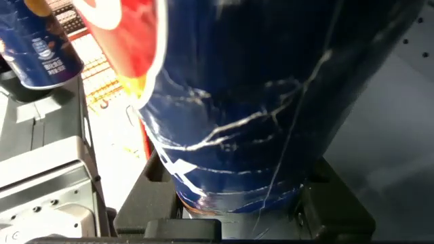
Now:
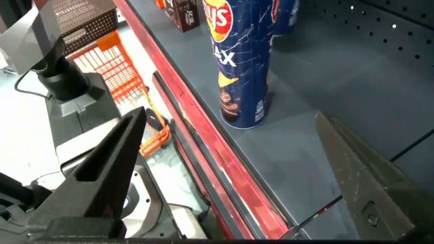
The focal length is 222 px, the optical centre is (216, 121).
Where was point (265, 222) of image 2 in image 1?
out of view
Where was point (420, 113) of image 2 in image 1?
out of view
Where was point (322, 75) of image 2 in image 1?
[369, 148]
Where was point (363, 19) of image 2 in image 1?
out of view
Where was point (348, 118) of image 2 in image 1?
out of view
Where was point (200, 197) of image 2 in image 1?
hidden
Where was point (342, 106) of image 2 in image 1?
[400, 224]
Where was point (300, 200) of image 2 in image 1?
out of view
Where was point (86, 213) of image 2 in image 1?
on the gripper
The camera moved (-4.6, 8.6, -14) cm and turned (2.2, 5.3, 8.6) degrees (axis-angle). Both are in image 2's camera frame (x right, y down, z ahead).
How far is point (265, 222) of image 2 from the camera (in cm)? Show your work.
In image 1: out of view, so can't triangulate
Estimated depth ≈ 26.7 cm
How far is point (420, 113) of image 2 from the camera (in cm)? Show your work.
In image 1: out of view, so can't triangulate
Estimated depth ≈ 29.2 cm
